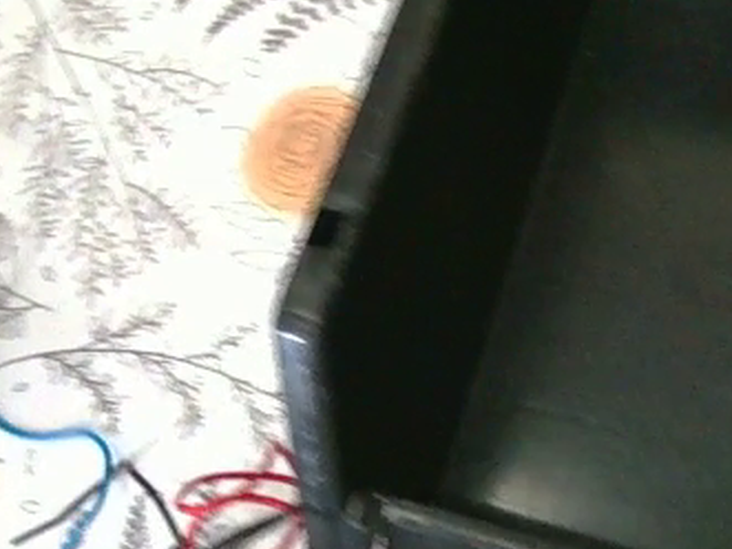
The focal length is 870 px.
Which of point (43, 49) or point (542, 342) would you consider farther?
point (43, 49)

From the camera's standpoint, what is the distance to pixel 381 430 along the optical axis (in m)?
0.160

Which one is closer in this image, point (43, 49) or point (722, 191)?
point (722, 191)

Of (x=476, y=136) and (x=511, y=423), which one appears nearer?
(x=476, y=136)

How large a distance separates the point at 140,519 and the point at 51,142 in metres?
0.124

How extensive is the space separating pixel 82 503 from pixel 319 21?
0.494 feet

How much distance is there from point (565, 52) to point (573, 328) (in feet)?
0.230

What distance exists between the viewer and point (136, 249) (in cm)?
25.2

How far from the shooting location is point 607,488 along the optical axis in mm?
182

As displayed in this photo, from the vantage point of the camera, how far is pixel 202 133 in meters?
0.260

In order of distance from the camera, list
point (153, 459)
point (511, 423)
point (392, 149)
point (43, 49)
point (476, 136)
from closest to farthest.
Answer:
point (392, 149) < point (476, 136) < point (511, 423) < point (153, 459) < point (43, 49)

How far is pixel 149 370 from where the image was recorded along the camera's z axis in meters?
0.235

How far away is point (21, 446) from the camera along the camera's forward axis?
24.0 cm

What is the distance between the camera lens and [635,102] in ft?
0.701

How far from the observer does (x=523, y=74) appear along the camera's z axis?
190 mm

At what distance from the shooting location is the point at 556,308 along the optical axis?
0.658 ft

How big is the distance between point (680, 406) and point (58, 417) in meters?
0.162

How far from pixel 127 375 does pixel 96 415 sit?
0.013 metres

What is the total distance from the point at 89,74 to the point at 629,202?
17.5 cm

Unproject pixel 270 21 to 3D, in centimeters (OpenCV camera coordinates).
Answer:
(-2.8, -7.5, 26.7)

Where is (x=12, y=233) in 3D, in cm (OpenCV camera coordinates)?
(-10.6, -1.2, 27.0)

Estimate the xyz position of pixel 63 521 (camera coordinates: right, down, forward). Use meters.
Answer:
(-0.078, 0.064, 0.226)

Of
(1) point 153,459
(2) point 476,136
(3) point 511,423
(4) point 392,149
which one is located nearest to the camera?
(4) point 392,149
